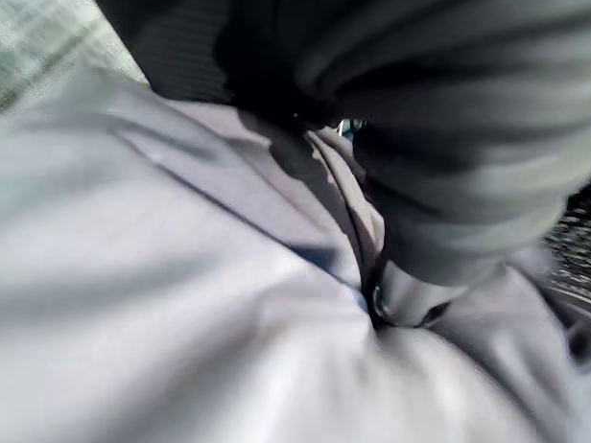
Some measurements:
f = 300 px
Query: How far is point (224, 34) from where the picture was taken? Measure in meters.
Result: 0.072 m
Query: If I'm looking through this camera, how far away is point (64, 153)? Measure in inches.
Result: 3.3 in
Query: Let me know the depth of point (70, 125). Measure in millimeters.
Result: 90 mm
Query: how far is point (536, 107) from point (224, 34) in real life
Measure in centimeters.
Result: 6.5 cm
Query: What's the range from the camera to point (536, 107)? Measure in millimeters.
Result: 49 mm
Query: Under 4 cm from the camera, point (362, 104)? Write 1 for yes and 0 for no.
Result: 0
